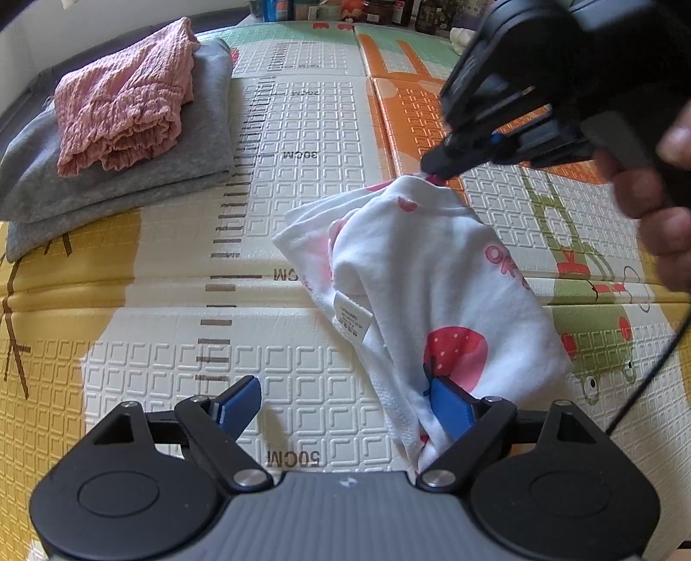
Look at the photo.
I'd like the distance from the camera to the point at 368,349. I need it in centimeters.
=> Approximately 15.0 centimeters
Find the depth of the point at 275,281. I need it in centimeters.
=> Approximately 19.3 centimeters
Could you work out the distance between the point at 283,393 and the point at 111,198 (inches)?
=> Approximately 8.0 inches
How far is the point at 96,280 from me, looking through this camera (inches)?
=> Approximately 7.2 inches
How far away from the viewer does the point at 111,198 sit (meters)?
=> Approximately 0.195 meters
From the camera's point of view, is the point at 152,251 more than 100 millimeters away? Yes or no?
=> Yes
